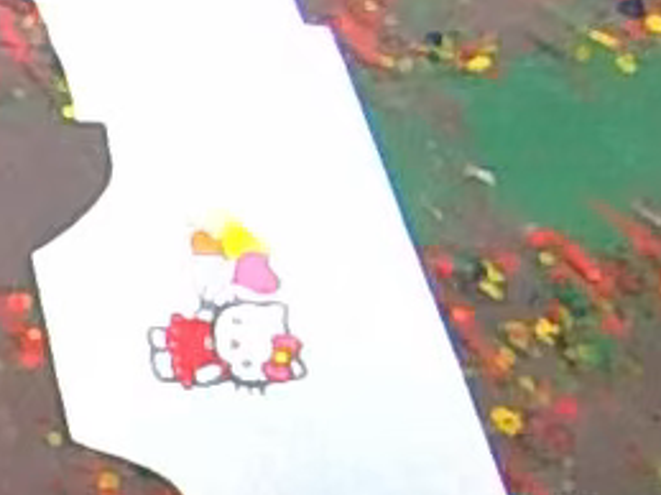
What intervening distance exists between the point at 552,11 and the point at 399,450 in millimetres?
274

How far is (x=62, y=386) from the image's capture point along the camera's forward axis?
1.975 feet

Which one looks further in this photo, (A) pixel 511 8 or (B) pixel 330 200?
(A) pixel 511 8

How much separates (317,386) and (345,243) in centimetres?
7.7

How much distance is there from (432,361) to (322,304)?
0.171 ft

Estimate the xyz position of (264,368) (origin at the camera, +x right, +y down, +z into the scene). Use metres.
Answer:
(-0.028, 0.051, 0.632)

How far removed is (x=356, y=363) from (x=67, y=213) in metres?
0.142

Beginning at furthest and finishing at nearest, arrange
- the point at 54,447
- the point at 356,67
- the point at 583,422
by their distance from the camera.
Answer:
1. the point at 356,67
2. the point at 583,422
3. the point at 54,447

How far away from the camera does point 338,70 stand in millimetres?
743

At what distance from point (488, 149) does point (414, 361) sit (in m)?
0.126

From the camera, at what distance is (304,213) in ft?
2.243

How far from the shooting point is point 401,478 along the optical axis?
614 millimetres

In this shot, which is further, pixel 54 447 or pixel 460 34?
pixel 460 34

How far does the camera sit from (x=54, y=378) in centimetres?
60.4

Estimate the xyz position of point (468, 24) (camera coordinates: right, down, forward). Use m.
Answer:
(0.068, -0.112, 0.776)

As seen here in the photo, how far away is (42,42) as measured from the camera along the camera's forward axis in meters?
0.716

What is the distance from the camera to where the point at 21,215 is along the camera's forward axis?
647 mm

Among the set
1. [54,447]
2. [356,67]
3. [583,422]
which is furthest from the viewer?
[356,67]

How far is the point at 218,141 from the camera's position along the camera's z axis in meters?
0.701

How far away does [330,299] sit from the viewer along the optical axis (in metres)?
0.657

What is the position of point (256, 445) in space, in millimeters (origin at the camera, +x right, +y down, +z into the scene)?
(-30, 80, 609)

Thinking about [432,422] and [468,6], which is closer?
[432,422]

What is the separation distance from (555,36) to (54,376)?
325 mm
